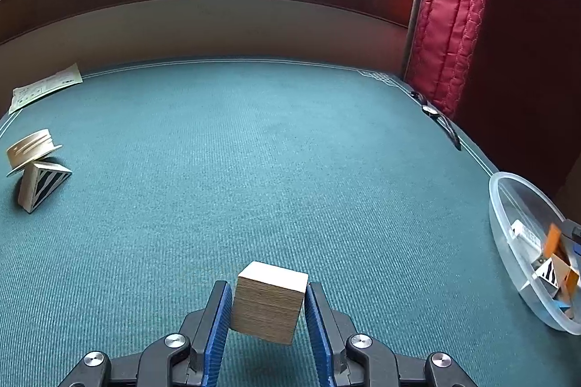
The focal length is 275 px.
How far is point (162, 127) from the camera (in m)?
0.264
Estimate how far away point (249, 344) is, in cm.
13.9
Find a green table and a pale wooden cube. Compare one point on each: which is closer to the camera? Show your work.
Green table: at (221, 165), depth ~ 23.3 cm
Pale wooden cube: at (269, 301), depth ~ 11.3 cm
Compare the depths: 11.3 < 23.3
Answer: pale wooden cube
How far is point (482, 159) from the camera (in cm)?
32.8
